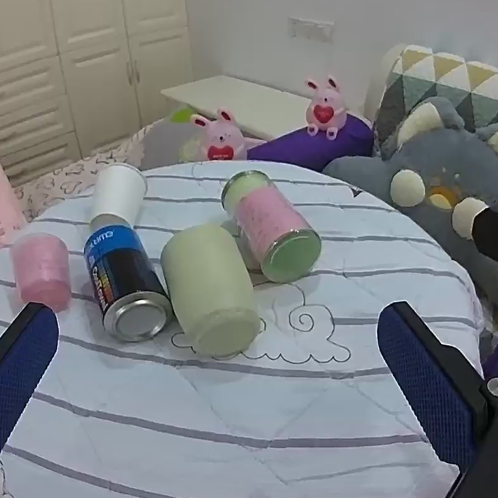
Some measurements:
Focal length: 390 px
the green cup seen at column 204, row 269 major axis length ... 12.0 centimeters
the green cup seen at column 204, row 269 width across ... 7.0 centimeters
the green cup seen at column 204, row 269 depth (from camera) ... 32.5 centimeters
